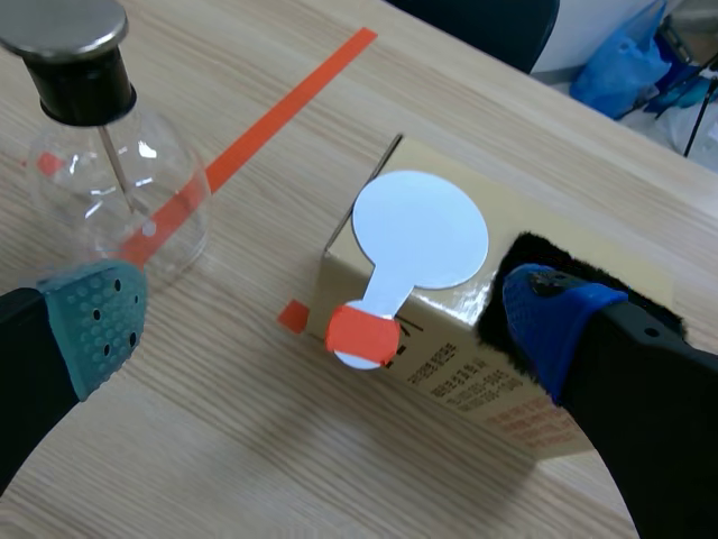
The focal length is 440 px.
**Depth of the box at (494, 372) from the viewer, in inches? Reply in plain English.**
About 8.4 inches.

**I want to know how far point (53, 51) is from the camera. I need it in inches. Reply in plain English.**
About 6.6 inches.

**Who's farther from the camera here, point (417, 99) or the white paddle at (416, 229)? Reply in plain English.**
Point (417, 99), it's more distant.

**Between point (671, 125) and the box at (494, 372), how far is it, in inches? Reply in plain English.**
Looks like 73.9 inches.

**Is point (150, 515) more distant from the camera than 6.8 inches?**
yes

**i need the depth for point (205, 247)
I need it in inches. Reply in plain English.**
12.2 inches or so.

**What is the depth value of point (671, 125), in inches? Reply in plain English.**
Maybe 64.1 inches.

